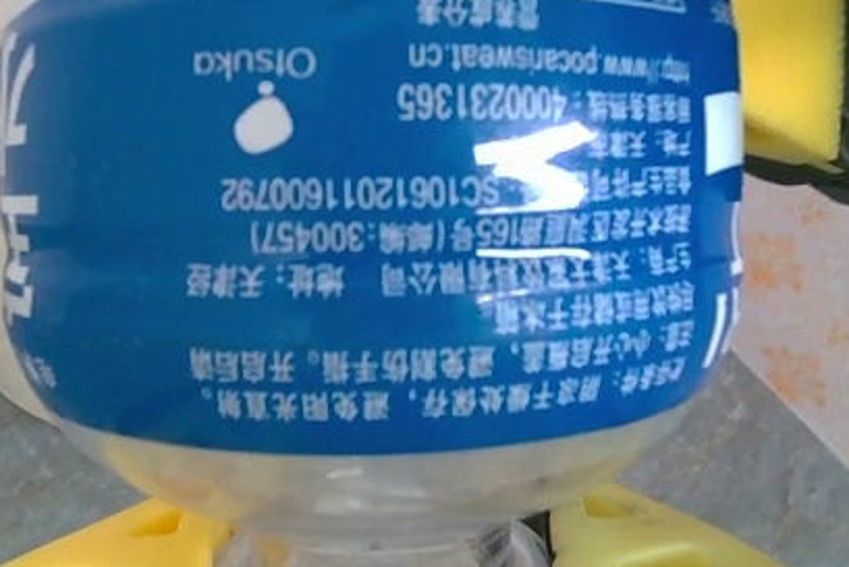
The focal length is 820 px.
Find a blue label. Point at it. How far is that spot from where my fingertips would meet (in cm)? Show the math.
Where the fingertips would meet: at (392, 522), depth: about 9.4 cm
Blue label: at (372, 119), depth: about 5.4 cm
Forward = object depth - fingertip depth = 5.4 - 9.4 = -4.0 cm
Right of the fingertips: about -0.2 cm
Down from the fingertips: about -4.1 cm
Total distance = sqrt(forward^2 + right^2 + down^2) = sqrt((-4.0)^2 + (-0.2)^2 + (-4.1)^2) = 5.7 cm
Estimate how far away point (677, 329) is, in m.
0.07
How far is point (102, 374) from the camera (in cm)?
6.1
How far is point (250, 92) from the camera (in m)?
0.06
